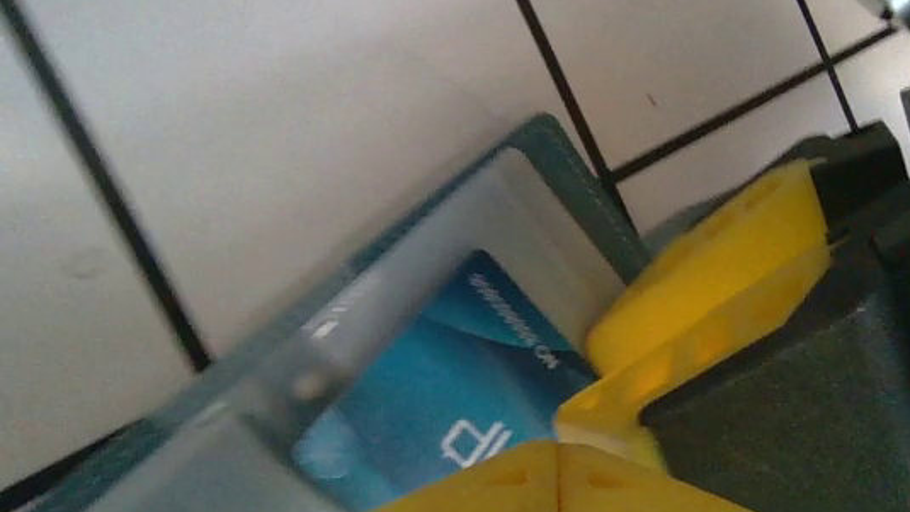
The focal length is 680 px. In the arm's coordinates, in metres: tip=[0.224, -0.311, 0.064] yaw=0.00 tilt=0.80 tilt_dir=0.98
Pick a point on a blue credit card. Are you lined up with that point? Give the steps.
Blue credit card: pixel (470, 383)
Where the gripper would land if lowered straight down: (441, 444)
Offset right in the image ~ 0.006 m
Offset up in the image ~ 0.011 m
Image right, in the arm's axes = (cos(yaw), sin(yaw)) = (cos(0.00), sin(0.00)) = (1.000, 0.000)
Image up, in the arm's axes = (-sin(yaw), cos(yaw)) = (0.000, 1.000)
Move = offset right * image right + offset up * image up = 0.006 * (1.000, 0.000) + 0.011 * (0.000, 1.000) = (0.006, 0.011) m
New position = tip + move = (0.224, -0.311) + (0.006, 0.011) = (0.230, -0.300) m
Length of the move = sqrt(0.006**2 + 0.011**2) = 0.013 m
Lined up (within 0.02 m)? 0.013 < 0.02, so yes
